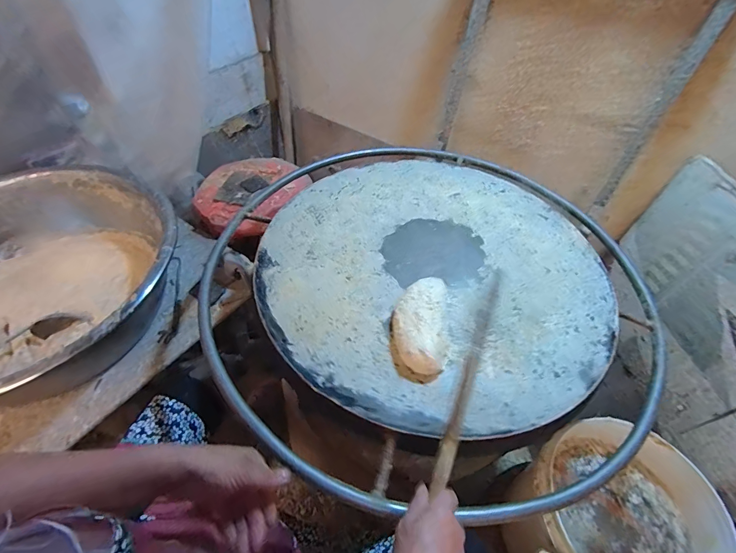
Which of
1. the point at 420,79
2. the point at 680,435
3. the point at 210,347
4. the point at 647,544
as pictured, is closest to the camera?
the point at 210,347

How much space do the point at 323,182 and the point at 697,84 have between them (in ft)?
2.562

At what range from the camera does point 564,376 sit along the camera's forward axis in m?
0.541

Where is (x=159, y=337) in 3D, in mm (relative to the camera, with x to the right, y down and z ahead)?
(-454, 133, 799)

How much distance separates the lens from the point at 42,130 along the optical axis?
0.900m

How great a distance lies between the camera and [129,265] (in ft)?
2.949

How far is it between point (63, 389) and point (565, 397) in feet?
2.970

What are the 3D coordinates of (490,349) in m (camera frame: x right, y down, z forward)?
(0.188, 0.112, 0.562)

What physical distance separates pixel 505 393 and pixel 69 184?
1076 millimetres

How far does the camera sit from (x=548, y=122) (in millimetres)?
906

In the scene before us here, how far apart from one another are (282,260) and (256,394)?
0.714m

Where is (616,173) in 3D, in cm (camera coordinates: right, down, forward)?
(55.7, -23.0, 82.1)

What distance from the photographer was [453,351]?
0.554 m

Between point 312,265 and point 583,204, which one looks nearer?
point 312,265

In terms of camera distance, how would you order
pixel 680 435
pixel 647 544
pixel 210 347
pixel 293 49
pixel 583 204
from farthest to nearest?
pixel 293 49, pixel 583 204, pixel 680 435, pixel 647 544, pixel 210 347

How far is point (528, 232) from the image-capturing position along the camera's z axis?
74.2 centimetres

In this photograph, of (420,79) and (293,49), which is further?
(293,49)

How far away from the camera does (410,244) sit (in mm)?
704

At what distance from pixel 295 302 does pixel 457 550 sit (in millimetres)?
393

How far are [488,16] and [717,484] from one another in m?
1.089

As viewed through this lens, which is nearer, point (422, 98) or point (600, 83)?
point (600, 83)

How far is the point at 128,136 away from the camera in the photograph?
1.042 m

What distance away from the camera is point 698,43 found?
666 millimetres
